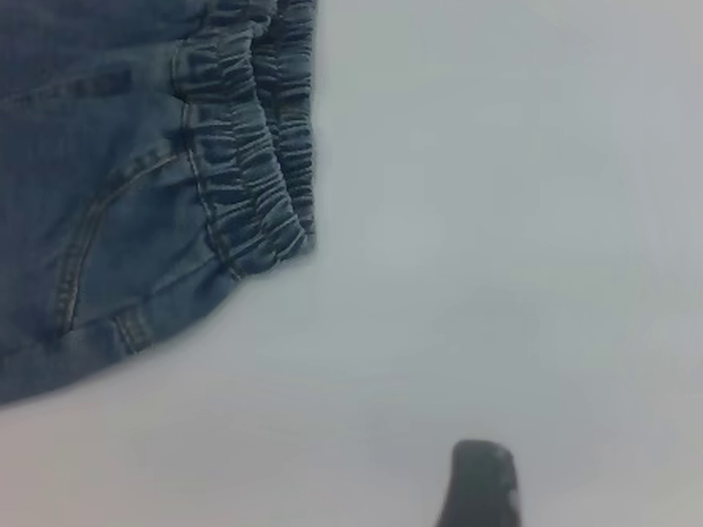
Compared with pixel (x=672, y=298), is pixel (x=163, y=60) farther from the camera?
yes
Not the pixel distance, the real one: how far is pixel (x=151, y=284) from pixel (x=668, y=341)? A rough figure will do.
approximately 242 mm
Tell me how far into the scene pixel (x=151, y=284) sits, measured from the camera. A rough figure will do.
approximately 461 mm
